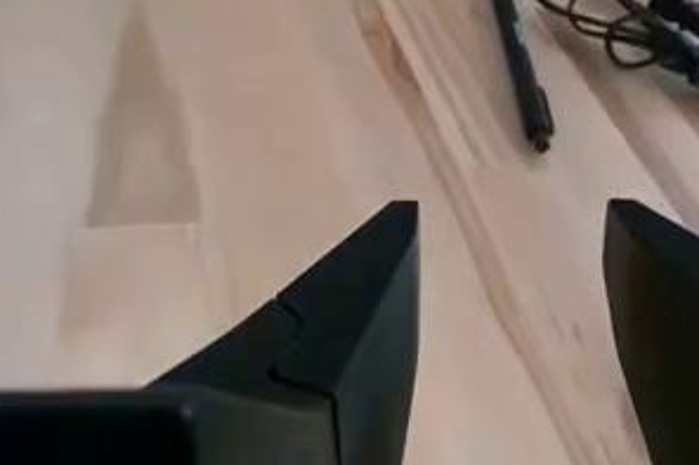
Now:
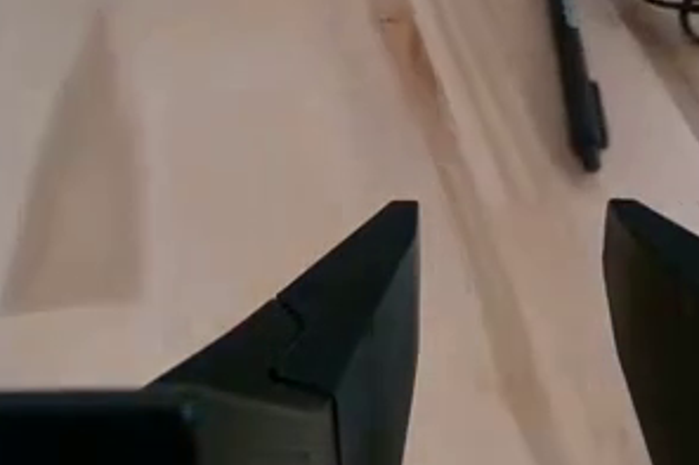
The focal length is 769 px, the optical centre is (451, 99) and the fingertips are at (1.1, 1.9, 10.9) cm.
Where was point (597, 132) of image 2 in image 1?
[546, 122]
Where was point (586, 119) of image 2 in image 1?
[537, 112]
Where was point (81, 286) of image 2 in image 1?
[149, 213]
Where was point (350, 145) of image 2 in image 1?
[350, 122]
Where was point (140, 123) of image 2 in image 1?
[180, 94]
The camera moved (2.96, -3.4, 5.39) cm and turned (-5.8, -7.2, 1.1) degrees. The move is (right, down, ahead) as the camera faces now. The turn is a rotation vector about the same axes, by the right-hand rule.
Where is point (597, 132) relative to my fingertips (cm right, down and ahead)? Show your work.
Same point in image 1: (546, 122)
Lens distortion: small
Corrected for the turn = (546, 122) rotated by (5.8, 7.2, -1.1) degrees = (646, 41)
Disparity in y = 41 - 132 = -91 px
Pixels from centre = 41 - 99 = -58 px
Depth = (focal length * move down - pixels from centre * move ahead) / disparity = (769 * (-3.4) - (-58) * 5.39) / (-91) = (-2614.6 - (-312.62)) / (-91) = -2301.98 / (-91) = 25.3 cm
Right of the camera = (x - centre x) * depth / focal length = (597 - 451) * 25.3 / 769 = 4.8 cm
Down from the camera = (y - centre y) * depth / focal length = (132 - 99) * 25.3 / 769 = 1.1 cm
From the fingertips = (right, down, depth) - fingertips = (4.8, 1.1, 25.3) - (1.1, 1.9, 10.9) = (3.7, -0.8, 14.4) cm
Between the fingers? no
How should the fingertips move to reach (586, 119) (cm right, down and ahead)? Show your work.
Same point in image 1: (537, 112)
Lens distortion: small
Corrected for the turn = (537, 112) rotated by (5.8, 7.2, -1.1) degrees = (637, 31)
Disparity in y = 31 - 119 = -88 px
Pixels from centre = 31 - 99 = -68 px
Depth = (focal length * move down - pixels from centre * move ahead) / disparity = (769 * (-3.4) - (-68) * 5.39) / (-88) = (-2614.6 - (-366.52)) / (-88) = -2248.08 / (-88) = 25.5 cm
Right of the camera = (x - centre x) * depth / focal length = (586 - 451) * 25.5 / 769 = 4.5 cm
Down from the camera = (y - centre y) * depth / focal length = (119 - 99) * 25.5 / 769 = 0.7 cm
From the fingertips = (right, down, depth) - fingertips = (4.5, 0.7, 25.5) - (1.1, 1.9, 10.9) = (3.4, -1.2, 14.6) cm
Between the fingers? no
